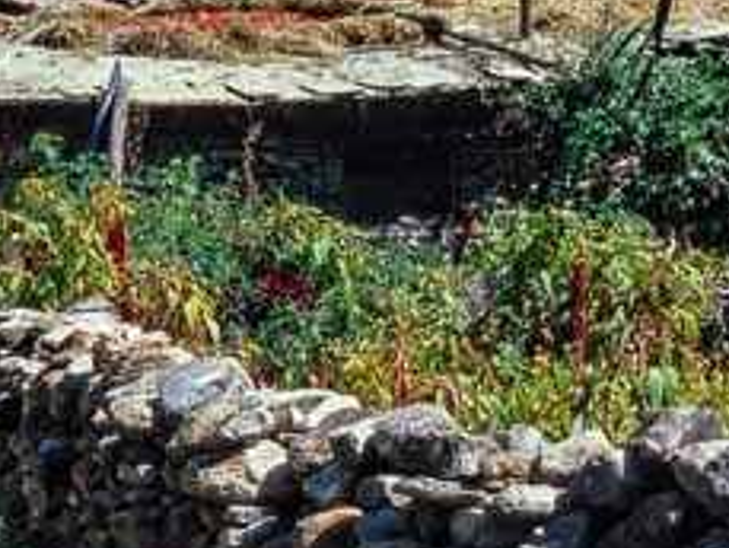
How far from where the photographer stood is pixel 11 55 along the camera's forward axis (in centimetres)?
1568

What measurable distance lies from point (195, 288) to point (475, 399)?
5.90 ft

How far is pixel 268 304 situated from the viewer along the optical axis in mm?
9849

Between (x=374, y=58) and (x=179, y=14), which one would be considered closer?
(x=374, y=58)

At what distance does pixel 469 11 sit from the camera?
17047mm

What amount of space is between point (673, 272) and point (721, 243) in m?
4.46

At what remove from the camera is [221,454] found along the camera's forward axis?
7.22 m

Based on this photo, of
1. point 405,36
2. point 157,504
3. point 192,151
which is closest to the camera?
point 157,504

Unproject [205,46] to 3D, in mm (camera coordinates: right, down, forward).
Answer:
(-1125, -1606, 15648)

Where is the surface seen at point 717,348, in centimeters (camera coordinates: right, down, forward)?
(143, 30, 894)

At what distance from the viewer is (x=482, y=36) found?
16.0m

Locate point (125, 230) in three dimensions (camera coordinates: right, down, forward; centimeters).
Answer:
(-112, -20, 1034)

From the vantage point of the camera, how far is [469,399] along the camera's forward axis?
7.98m

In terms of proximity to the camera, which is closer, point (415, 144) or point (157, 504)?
point (157, 504)

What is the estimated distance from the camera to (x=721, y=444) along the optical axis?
5.76 metres

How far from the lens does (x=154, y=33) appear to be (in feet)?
52.8

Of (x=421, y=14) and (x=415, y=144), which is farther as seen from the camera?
(x=421, y=14)

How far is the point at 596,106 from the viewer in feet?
46.4

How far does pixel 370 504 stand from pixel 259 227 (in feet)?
12.5

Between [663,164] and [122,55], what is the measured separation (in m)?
4.17

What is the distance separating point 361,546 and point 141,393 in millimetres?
1601

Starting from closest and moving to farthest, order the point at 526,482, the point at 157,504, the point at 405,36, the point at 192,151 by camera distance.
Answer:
the point at 526,482
the point at 157,504
the point at 192,151
the point at 405,36

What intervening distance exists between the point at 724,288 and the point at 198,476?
15.0 ft
